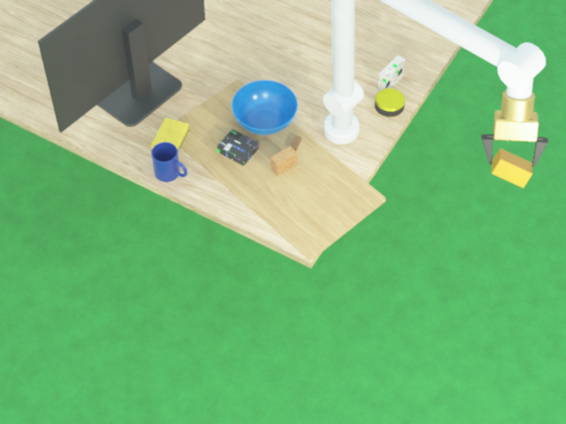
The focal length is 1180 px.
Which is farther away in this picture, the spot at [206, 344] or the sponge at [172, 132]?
The spot at [206, 344]
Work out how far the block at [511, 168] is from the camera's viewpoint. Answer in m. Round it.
2.8 metres
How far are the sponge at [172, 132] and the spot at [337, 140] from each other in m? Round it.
0.5 metres
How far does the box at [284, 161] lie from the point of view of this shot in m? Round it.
3.2 metres
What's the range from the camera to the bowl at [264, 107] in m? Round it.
3.3 metres
